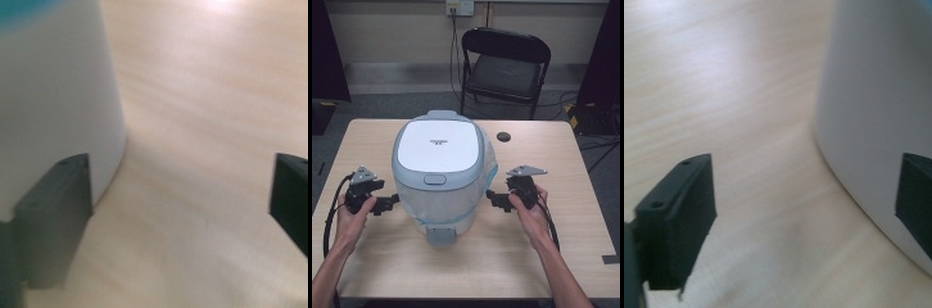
Point (262, 114) lies at roughly 21 centimetres from the camera.
Point (170, 96) lies at roughly 24 centimetres from the camera.
Point (40, 152) lies at roughly 11 centimetres from the camera.
Point (5, 203) lies at roughly 10 centimetres from the camera.
